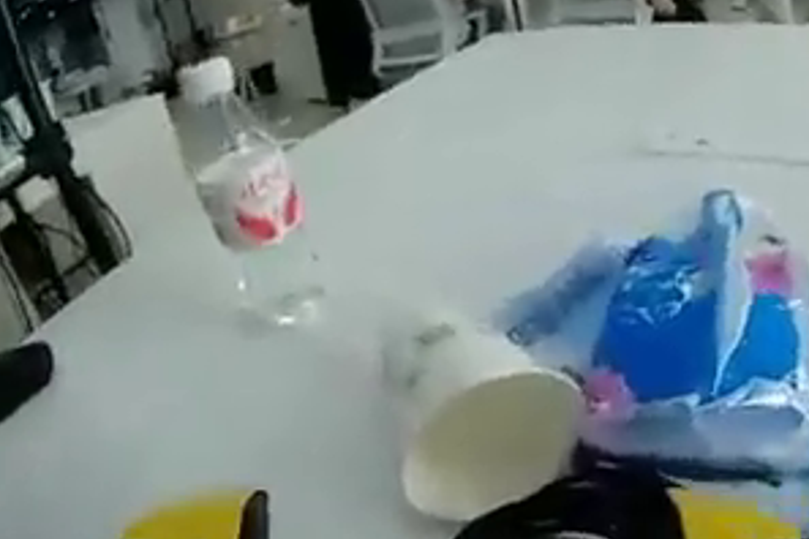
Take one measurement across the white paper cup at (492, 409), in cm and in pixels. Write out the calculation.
Real size ~ 6.7 cm
Opposite edges: (403, 425), (578, 395)
Size in the image = sqrt((578 - 403)**2 + (425 - 395)**2) = 178 px
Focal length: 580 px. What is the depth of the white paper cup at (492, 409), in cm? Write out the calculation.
Distance = focal length * real size / size in the image = 580 * 6.7 / 178 = 21.8 cm
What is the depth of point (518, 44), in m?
1.016
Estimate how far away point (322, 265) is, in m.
0.439
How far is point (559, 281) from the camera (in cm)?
31.2
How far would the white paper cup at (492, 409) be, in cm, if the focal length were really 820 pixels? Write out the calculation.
Distance = focal length * real size / size in the image = 820 * 6.7 / 178 = 30.9 cm
